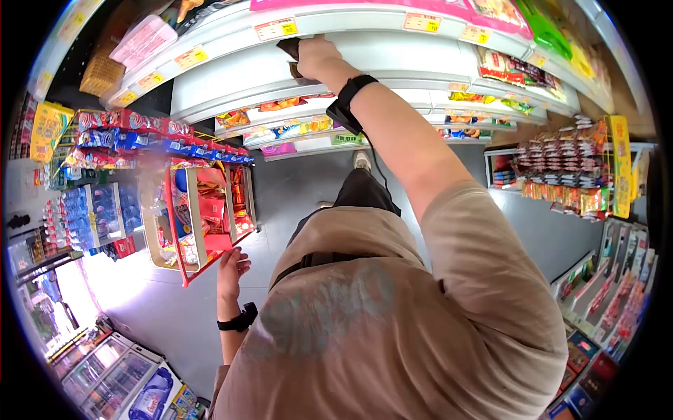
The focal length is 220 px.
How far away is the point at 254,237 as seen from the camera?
1403 millimetres

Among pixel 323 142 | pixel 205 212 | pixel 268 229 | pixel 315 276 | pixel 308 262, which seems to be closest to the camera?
pixel 315 276

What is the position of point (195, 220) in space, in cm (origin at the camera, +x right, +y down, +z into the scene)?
(-49.1, 7.2, 64.6)

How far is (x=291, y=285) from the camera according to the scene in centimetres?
30.1

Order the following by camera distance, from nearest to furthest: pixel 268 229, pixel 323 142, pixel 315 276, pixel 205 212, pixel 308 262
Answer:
pixel 315 276
pixel 308 262
pixel 205 212
pixel 323 142
pixel 268 229

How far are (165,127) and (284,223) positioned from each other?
1.103m

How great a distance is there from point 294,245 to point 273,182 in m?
1.020

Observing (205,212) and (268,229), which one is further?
(268,229)

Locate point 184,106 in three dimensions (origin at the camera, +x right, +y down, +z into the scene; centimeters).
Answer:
(-37.0, -23.2, 40.0)

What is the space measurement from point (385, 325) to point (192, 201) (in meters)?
0.722

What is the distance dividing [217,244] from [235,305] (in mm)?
562

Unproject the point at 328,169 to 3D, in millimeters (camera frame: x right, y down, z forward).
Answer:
(-42, -195, 1384)

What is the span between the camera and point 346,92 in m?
0.274

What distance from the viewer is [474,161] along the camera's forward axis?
1.469 m

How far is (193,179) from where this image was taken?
2.098ft

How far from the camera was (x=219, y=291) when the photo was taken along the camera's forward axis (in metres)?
0.403

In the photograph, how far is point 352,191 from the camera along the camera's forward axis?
632 mm

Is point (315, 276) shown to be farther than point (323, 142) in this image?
No

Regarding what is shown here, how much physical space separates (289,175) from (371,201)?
0.896 meters

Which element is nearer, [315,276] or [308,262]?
[315,276]

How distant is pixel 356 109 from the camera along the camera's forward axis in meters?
0.282

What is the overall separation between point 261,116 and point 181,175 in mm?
358

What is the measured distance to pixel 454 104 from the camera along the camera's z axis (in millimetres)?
621
